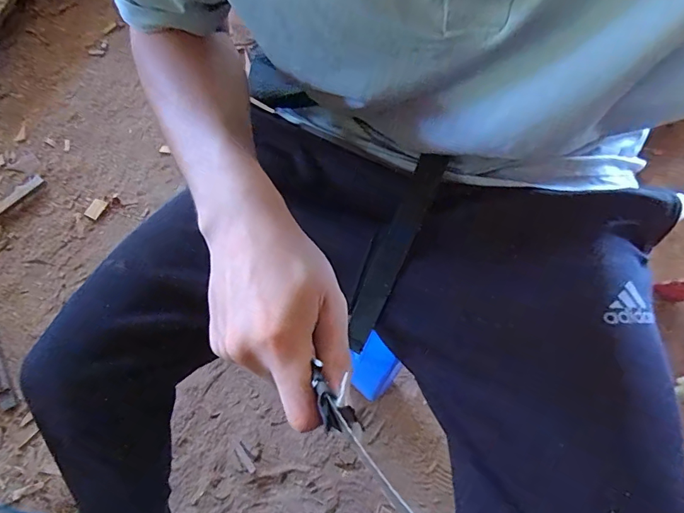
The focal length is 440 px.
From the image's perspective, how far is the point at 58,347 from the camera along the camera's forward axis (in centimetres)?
38.6

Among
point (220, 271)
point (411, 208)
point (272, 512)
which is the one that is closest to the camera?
point (220, 271)

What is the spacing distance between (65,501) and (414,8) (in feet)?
3.102

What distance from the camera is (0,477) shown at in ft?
2.415

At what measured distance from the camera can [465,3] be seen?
0.243 meters

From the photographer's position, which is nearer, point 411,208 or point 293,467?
point 411,208

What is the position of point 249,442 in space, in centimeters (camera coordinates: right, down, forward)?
(-18.7, 37.1, 83.5)

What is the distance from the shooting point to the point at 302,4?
262mm

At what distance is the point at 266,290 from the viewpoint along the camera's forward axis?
0.750 feet

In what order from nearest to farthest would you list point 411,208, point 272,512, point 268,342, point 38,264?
point 268,342 < point 411,208 < point 272,512 < point 38,264

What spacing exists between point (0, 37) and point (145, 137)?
19.89 inches

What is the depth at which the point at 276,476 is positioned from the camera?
2.686ft

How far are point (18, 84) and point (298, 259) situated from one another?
125.5 cm

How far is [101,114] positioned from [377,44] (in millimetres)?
1081

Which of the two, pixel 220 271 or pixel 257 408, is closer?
pixel 220 271

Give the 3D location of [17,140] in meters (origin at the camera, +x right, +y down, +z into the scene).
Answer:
(-0.834, -0.299, 1.025)

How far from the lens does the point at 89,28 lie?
3.902 ft

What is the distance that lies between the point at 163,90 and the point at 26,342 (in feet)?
2.696

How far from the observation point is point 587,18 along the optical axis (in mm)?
242

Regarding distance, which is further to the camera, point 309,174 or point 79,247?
point 79,247

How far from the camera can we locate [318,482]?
823 mm

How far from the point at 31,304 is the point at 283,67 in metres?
0.878

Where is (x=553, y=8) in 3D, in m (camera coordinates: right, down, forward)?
(0.099, -0.119, 0.240)
